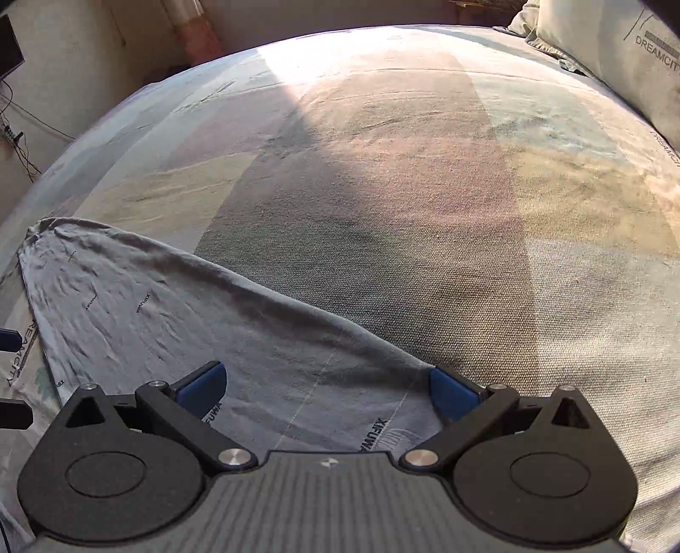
Given the garment at pixel 170,315 and the surface at 219,160, return the one closer to the camera. Answer in a sentence.
That's the garment at pixel 170,315.
Estimate the camera's range to the surface at 431,76. Tell me briefly.
Maybe 15in.
Which of the two, the surface at 486,188 or the surface at 256,444, is further from the camera? Answer in a sentence.
It's the surface at 486,188.
Looking at this photo, what's the depth of the surface at 342,441? Tell me briefly.
Approximately 5in.
Please determine how far apart the surface at 465,418 and the garment at pixel 170,315 are. Tell me briefly.
Close to 8in.
